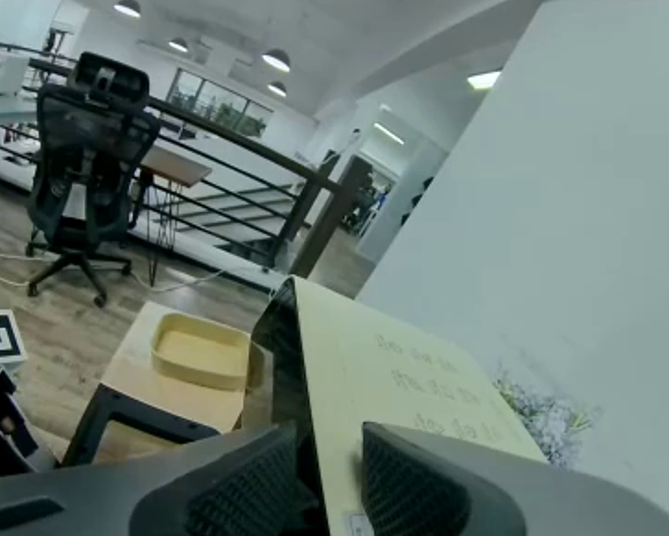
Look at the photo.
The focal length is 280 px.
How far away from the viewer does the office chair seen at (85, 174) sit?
93 centimetres.
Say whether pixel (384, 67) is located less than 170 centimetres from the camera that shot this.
No.
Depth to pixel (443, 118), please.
384 centimetres.
